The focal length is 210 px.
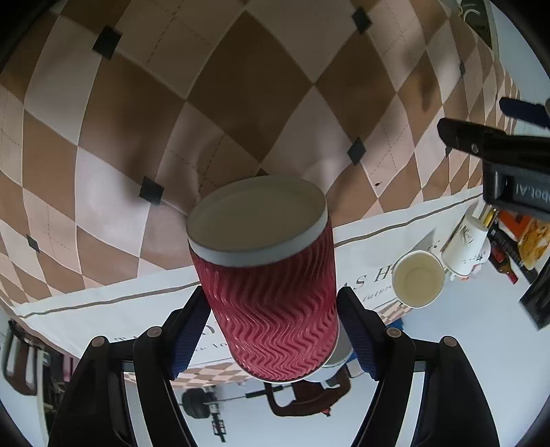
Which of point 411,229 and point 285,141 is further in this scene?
point 411,229

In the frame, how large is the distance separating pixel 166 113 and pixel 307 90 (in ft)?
0.206

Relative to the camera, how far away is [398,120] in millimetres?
101

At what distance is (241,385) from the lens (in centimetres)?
154.5

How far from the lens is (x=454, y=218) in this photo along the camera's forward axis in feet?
0.730

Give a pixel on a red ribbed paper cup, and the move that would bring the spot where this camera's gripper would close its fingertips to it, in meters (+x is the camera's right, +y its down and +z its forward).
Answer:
(272,291), offset (-0.001, -0.014, -0.049)

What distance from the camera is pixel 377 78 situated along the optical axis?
80 mm

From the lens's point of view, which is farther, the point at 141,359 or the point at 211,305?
the point at 211,305

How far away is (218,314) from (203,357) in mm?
233

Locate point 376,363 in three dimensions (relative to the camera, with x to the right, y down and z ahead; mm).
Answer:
(39, 50, 62)

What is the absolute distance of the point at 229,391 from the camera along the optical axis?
170.9 cm

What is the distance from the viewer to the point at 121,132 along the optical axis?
6.6 cm

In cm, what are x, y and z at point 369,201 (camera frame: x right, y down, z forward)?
(7.0, -2.3, 14.2)

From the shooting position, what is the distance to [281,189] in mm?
96

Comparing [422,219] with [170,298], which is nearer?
[170,298]

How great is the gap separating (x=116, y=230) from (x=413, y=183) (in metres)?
0.215

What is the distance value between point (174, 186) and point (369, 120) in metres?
0.110

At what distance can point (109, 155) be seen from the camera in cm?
7.0

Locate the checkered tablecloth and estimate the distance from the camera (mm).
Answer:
[137,102], 61 mm
